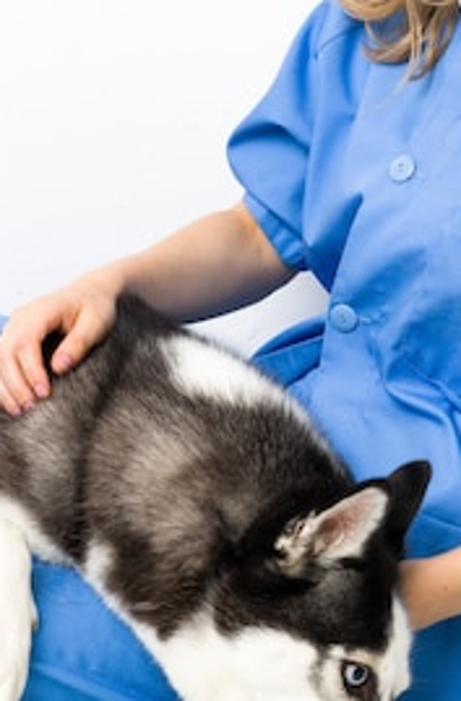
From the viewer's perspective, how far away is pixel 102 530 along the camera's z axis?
2317 millimetres

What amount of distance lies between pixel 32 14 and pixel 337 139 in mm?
634

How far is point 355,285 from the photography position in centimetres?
250

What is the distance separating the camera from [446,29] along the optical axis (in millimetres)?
2487

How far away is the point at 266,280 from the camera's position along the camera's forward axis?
276 centimetres

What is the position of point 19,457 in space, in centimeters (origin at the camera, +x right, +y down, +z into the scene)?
(-24, 12, 241)

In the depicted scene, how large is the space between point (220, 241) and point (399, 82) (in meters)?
0.34

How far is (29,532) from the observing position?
93.6 inches

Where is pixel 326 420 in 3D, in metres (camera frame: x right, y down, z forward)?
(0.11, 0.08, 2.53)

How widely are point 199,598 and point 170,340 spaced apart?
382mm

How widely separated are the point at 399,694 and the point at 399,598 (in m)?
0.10

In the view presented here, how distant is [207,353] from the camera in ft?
8.08

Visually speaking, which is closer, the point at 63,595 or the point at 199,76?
the point at 63,595

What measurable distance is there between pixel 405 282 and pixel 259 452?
29 centimetres

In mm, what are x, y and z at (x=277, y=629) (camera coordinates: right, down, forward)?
(47, 276, 2126)

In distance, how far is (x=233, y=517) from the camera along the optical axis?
7.32 feet

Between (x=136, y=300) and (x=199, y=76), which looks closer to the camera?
(x=136, y=300)

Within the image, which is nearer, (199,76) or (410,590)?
(410,590)

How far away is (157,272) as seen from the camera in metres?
2.64

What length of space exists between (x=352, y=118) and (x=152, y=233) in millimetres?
587

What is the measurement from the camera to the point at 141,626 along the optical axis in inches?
89.0
